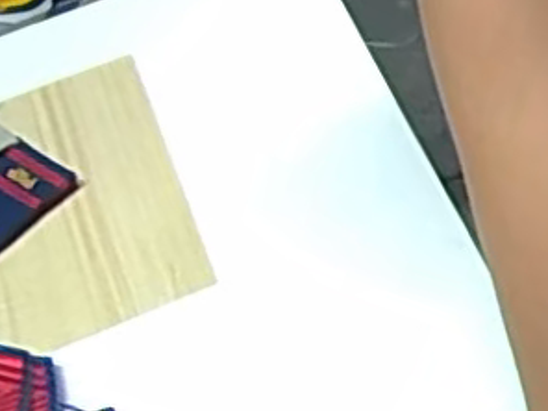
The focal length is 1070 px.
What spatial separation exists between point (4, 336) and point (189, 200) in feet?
0.413

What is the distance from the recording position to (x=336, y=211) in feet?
2.107

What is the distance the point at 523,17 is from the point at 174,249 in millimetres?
326

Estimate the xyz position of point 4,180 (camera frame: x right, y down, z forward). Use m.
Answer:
(-0.157, -0.014, 0.694)

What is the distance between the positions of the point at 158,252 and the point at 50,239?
70 mm

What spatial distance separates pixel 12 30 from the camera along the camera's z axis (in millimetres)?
778

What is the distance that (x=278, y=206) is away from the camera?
2.130ft

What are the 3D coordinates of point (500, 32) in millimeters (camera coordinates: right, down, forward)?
(79, -61, 368)

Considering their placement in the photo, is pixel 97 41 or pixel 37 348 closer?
pixel 37 348

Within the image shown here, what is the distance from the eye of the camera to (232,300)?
63.0cm

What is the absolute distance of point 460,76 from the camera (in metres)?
0.378

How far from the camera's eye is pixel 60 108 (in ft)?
2.392

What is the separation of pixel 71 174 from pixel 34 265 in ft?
0.201

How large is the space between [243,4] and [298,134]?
138 mm

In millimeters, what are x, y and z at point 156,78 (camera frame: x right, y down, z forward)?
(-73, -82, 731)

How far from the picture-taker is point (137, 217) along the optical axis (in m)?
0.665

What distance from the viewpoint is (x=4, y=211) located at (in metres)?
0.685

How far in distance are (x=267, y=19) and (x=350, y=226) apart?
0.601 feet

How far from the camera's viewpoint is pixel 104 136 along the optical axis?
709 mm
